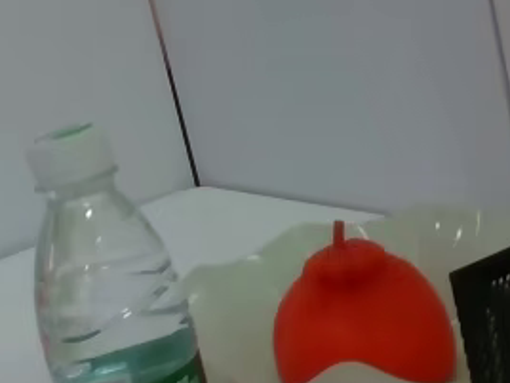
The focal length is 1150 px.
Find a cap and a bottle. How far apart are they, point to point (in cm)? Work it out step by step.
Cap: at (65, 157), depth ≈ 42.5 cm
Bottle: at (117, 330), depth ≈ 42.6 cm
Gap across the image ≈ 6.7 cm
Depth gap = 42.6 - 42.5 = 0.1 cm
Total distance = sqrt(gap across the image^2 + depth gap^2) = sqrt(6.7^2 + 0.1^2) = 6.7 cm
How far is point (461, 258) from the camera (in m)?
0.605
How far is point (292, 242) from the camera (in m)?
0.634
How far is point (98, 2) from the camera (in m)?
1.007
